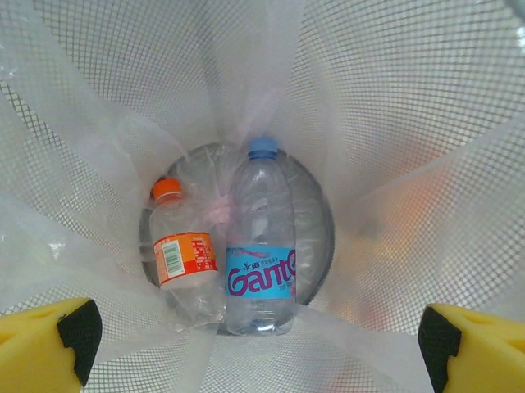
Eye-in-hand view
<question>If a spotlight sweeping sideways lit the blue-capped bottle near (261, 262) first and then the orange-capped bottle near (182, 258), which way was it moving, left or right?
A: left
B: right</question>
<answer>A</answer>
<question>If the blue-capped bottle near (261, 262) were pushed directly away from the orange-capped bottle near (182, 258), would it move to the left or right in the image?
A: right
B: left</question>
<answer>A</answer>
